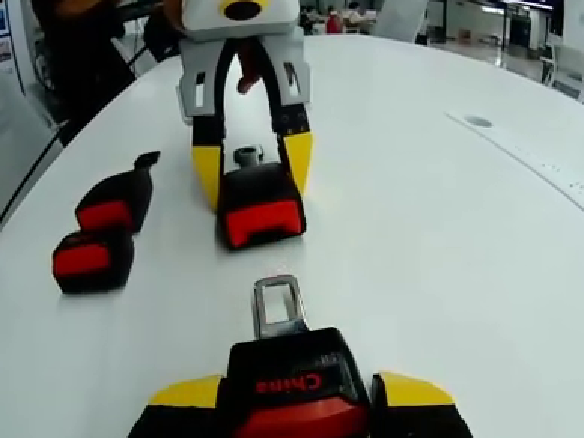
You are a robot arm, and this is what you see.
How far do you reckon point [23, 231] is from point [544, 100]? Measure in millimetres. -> The distance from point [23, 231] to point [544, 100] is 966 millimetres.
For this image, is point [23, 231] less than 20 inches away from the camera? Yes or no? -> Yes.
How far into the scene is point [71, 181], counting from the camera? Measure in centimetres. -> Point [71, 181] appears at a camera distance of 31.9 centimetres.
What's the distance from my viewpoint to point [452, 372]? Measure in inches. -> The camera is separated from point [452, 372] by 4.6 inches.
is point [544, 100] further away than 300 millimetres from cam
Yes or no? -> Yes.
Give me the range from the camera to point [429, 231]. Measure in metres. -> The camera is separated from point [429, 231] by 0.197 metres.
